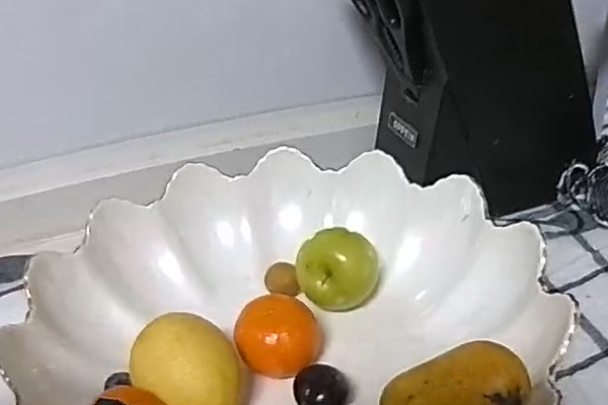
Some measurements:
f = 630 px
The real width of the green apple is roughly 5 centimeters.
Depth comparison of the green apple and the lemon @ 185,360: the farther is the green apple.
Out of the scalloped white bowl and the mango @ 455,401, closest to the camera is the mango.
